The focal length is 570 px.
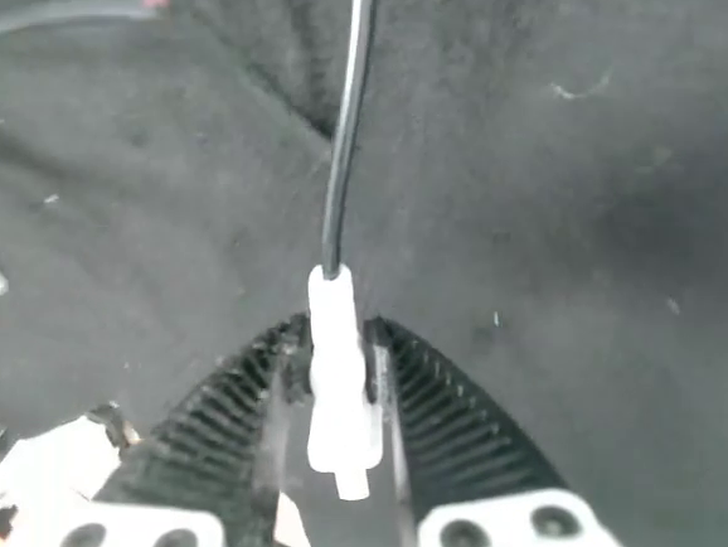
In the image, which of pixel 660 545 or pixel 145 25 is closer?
pixel 145 25

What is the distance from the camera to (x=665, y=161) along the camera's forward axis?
117 millimetres

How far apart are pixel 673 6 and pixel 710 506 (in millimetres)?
158

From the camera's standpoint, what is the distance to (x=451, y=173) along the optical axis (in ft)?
0.416

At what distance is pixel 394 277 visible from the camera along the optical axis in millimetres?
148

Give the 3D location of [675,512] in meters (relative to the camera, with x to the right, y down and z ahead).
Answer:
(0.102, 0.078, 0.189)

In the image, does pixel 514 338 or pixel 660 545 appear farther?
pixel 660 545

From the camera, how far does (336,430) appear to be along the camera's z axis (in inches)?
5.10

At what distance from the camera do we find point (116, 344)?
18.6 centimetres

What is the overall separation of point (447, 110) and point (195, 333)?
10.4cm

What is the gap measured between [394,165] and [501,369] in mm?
70

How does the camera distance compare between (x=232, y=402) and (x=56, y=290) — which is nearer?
(x=232, y=402)

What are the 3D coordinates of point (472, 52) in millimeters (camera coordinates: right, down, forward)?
(21, -43, 110)

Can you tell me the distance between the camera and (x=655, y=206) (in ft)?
0.405

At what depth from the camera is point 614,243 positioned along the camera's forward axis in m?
0.131

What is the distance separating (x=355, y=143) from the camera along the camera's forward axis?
12.6cm
